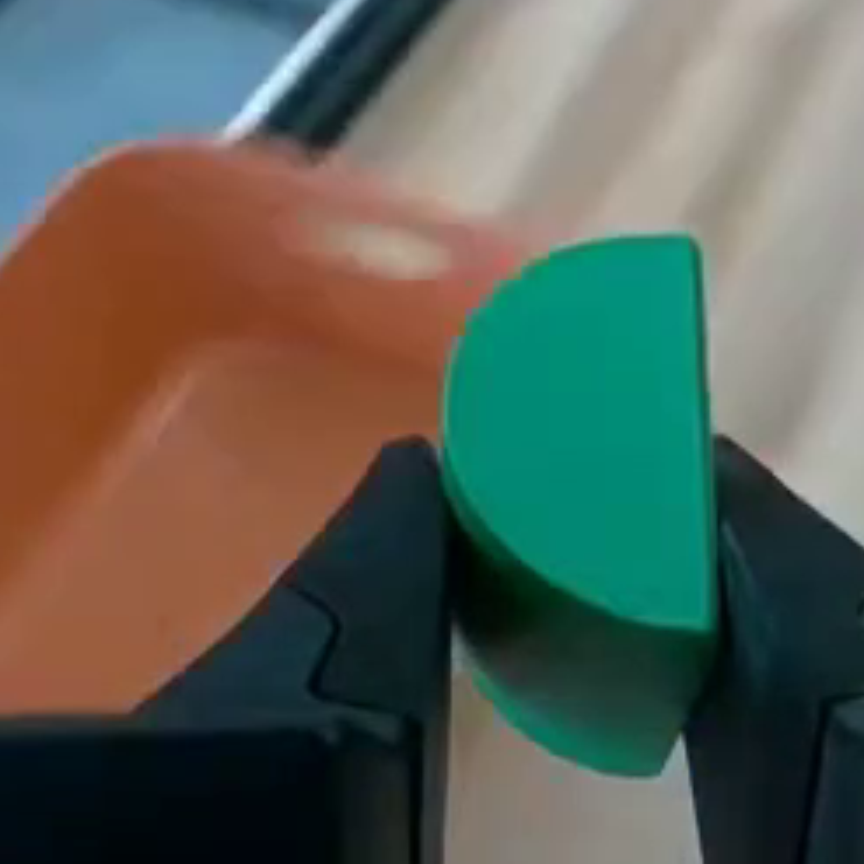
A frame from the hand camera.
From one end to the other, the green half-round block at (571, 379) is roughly 49 mm.
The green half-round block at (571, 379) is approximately 20 mm in width.
